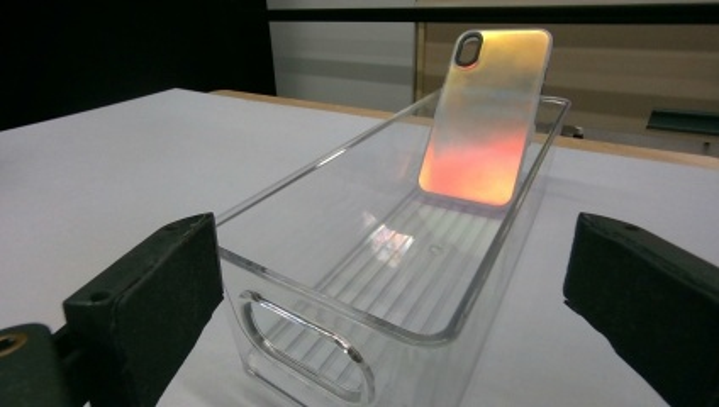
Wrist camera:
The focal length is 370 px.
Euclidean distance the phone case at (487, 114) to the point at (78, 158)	422 mm
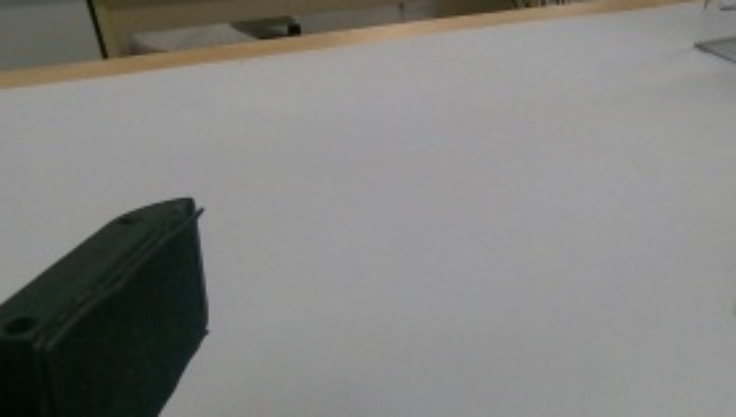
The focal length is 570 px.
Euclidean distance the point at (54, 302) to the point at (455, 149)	272 mm
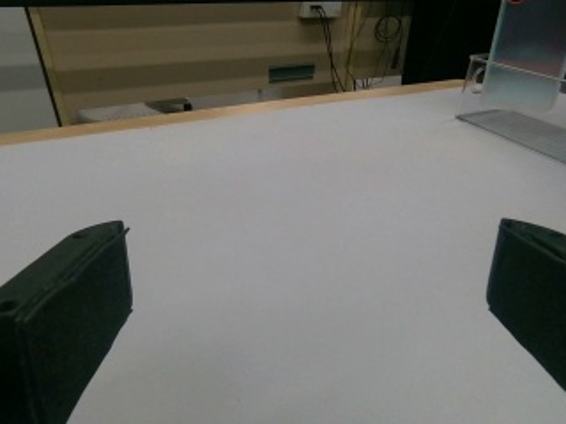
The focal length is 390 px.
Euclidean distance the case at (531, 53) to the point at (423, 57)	1126 mm
